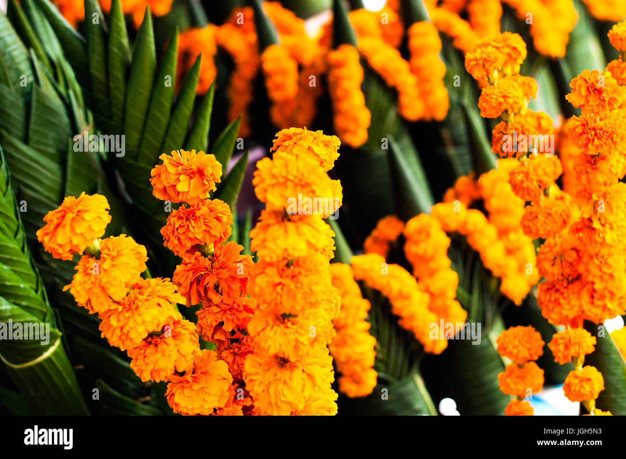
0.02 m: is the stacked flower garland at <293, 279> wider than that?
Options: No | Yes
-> Yes
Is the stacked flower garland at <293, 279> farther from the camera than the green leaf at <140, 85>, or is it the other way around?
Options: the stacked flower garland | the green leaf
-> the green leaf
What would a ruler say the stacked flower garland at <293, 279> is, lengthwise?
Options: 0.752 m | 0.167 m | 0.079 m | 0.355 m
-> 0.167 m
